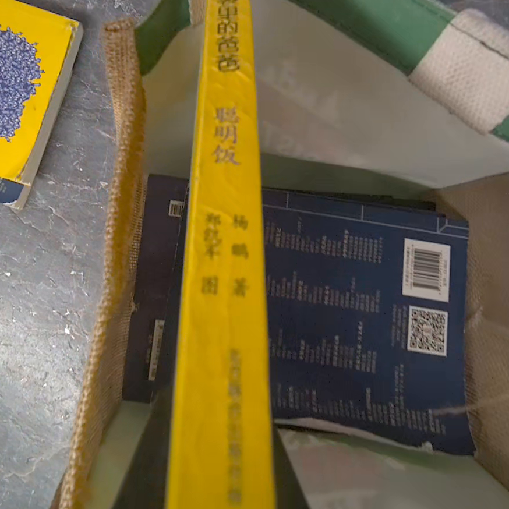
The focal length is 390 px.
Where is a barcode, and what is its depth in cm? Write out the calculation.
Position in the image: (426, 275)
Opposite edges: (404, 269), (449, 272)
Span in pixels = √((449 − 404)² + (272 − 269)²) = 45 px
Physical span ≈ 2.9 cm
Distance from the camera = focal length × physical span ÷ span in pixels = 390 × 2.9 ÷ 45 = 25.1 cm
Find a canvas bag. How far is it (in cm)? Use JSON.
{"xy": [410, 102], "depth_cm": 18.7}
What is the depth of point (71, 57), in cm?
34.9
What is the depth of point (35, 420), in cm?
34.3
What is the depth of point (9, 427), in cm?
34.2
